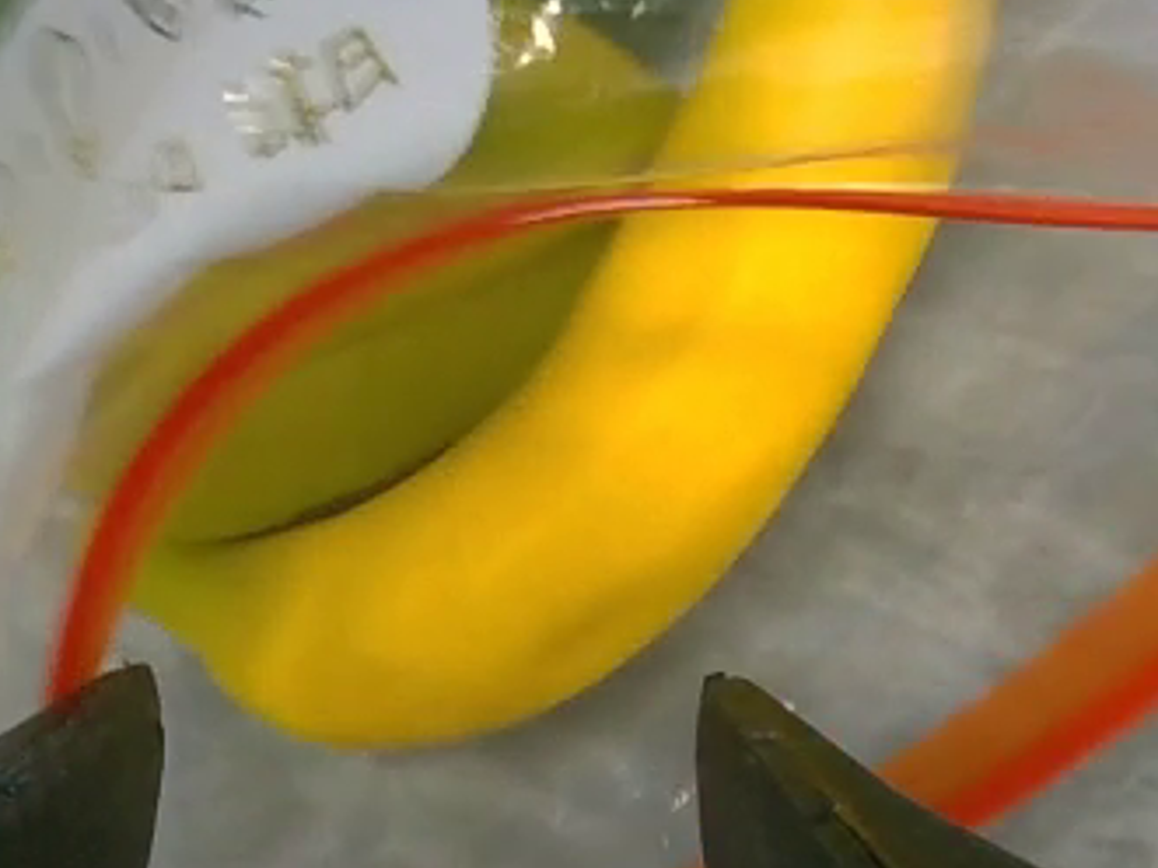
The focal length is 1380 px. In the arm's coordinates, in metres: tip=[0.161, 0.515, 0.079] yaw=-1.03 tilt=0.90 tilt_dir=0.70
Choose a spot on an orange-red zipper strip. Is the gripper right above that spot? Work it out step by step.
Orange-red zipper strip: at (1145, 638)
Going straight down, the gripper lands at: (456, 694)
Gap right in the picture ≈ 0.089 m
Gap up in the picture ≈ 0.005 m
Picture right, in the arm's axes = (cos(yaw), sin(yaw)) = (cos(-1.03), sin(-1.03)) = (0.515, -0.857)
Picture up, in the arm's axes = (-sin(yaw), cos(yaw)) = (0.857, 0.515)
Move = gap right × picture right + gap up × picture up = 0.089 × (0.515, -0.857) + 0.005 × (0.857, 0.515) = (0.050, -0.074) m
Target = tip + move = (0.161, 0.515) + (0.050, -0.074) = (0.211, 0.441) m
Distance to move = √(0.050² + (-0.074)²) = 0.089 m
Lined up (within 0.02 m)? 0.089 ≥ 0.02, so no
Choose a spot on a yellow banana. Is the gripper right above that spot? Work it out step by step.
Yellow banana: at (690, 442)
Going straight down, the gripper lands at: (456, 694)
Gap right in the picture ≈ 0.028 m
Gap up in the picture ≈ 0.030 m
Picture right, in the arm's axes = (cos(yaw), sin(yaw)) = (cos(-1.03), sin(-1.03)) = (0.515, -0.857)
Picture up, in the arm's axes = (-sin(yaw), cos(yaw)) = (0.857, 0.515)
Move = gap right × picture right + gap up × picture up = 0.028 × (0.515, -0.857) + 0.030 × (0.857, 0.515) = (0.040, -0.009) m
Target = tip + move = (0.161, 0.515) + (0.040, -0.009) = (0.201, 0.506) m
Distance to move = √(0.040² + (-0.009)²) = 0.041 m
Lined up (within 0.02 m)? 0.041 ≥ 0.02, so no
